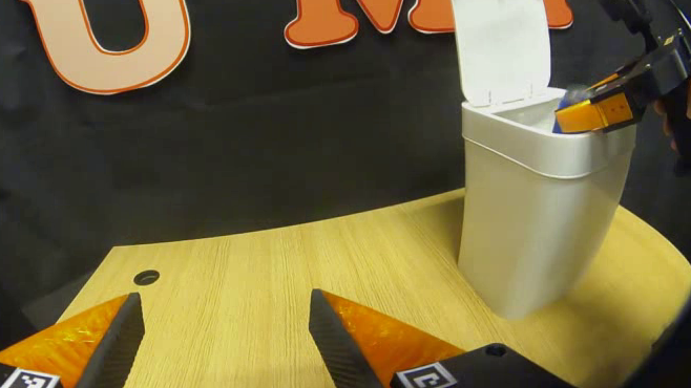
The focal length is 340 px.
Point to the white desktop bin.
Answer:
(538, 219)

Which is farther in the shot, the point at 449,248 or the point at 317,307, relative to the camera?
the point at 449,248

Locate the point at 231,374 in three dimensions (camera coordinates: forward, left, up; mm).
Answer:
(170, 55, -127)

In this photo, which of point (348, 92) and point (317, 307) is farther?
point (348, 92)

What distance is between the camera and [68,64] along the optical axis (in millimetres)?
151

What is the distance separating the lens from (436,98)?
0.235 m

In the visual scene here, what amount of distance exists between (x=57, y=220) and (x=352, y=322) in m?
0.264

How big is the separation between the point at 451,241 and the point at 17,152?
36.3 cm

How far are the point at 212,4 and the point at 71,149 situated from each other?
16.5cm

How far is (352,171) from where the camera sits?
0.260 m

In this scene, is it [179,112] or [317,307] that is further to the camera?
[179,112]

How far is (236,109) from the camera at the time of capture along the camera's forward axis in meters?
0.203

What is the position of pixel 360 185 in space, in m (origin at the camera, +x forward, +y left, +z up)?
(0.271, -0.012, 0.008)

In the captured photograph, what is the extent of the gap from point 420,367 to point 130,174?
23.9 cm

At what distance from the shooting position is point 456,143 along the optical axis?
267 mm

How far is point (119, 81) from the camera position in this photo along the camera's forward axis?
0.168 metres

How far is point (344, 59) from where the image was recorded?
0.199 metres

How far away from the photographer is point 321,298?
0.467 feet
